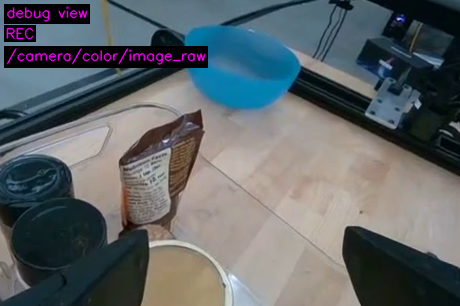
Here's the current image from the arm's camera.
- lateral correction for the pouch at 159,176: left by 1.9 in
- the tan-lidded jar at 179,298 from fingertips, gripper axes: left by 1.0 in; down by 1.8 in; forward by 1.1 in
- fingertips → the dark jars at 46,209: 4.4 in
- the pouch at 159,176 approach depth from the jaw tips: 5.2 in
